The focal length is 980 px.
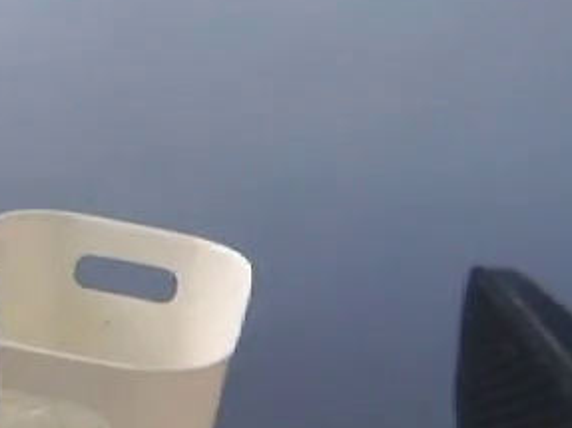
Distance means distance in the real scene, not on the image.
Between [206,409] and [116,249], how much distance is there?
8.93 inches

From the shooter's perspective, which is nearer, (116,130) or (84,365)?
(84,365)

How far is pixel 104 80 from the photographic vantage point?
1.00 metres

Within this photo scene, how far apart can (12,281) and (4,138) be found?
38.4cm

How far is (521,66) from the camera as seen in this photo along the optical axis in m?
0.95

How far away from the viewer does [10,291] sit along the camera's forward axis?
2.238ft

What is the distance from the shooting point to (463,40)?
3.111 ft

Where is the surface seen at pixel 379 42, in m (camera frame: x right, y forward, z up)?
(0.093, 0.959, 0.168)

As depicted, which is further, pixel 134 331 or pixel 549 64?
pixel 549 64

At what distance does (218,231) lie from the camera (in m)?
1.02

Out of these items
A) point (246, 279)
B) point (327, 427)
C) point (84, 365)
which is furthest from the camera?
point (327, 427)

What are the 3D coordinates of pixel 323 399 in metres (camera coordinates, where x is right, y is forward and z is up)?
(0.037, 1.042, -0.185)

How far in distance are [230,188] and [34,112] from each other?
8.74 inches

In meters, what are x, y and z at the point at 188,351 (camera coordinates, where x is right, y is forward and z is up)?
(-0.069, 0.706, -0.095)

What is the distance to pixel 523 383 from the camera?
104 millimetres

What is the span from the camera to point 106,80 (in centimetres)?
100.2

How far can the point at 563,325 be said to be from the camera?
0.10 m

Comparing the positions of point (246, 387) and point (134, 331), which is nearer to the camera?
point (134, 331)

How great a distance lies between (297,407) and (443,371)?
15.2 centimetres

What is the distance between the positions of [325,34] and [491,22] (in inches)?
6.27

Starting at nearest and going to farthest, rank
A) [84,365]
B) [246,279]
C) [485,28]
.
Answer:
[84,365]
[246,279]
[485,28]

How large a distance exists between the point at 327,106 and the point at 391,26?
10.1 centimetres

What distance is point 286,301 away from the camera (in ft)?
3.37
